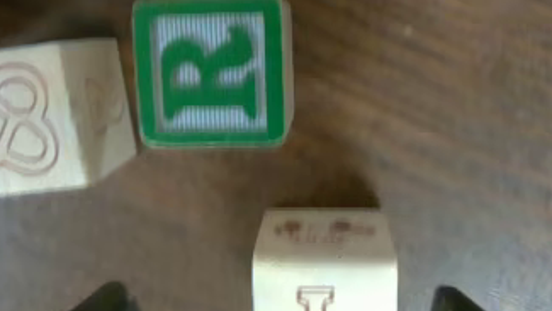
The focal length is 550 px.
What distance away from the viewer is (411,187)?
143 millimetres

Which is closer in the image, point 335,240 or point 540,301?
point 335,240

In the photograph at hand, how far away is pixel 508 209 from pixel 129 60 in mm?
104

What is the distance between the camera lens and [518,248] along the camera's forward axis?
0.473ft

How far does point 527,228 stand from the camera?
0.143m

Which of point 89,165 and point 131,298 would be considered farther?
point 131,298

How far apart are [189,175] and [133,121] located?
0.80 inches

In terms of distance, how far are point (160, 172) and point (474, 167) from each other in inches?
3.20

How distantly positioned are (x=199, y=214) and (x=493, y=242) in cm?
7.7

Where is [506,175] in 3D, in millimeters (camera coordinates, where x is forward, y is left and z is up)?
(140, -59, -5)

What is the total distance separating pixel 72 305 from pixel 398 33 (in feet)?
0.379

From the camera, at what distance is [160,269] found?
6.03 inches

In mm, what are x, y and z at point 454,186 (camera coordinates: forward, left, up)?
(142, -46, -8)

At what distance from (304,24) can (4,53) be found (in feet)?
0.224

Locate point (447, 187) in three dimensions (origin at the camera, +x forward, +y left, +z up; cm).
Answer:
(14.2, -4.4, -0.8)

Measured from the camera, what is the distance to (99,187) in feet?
0.490

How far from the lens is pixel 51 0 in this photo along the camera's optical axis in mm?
139

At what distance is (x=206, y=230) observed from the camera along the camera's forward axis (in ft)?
0.491

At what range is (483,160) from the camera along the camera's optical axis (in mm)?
140

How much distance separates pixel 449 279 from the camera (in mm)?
147
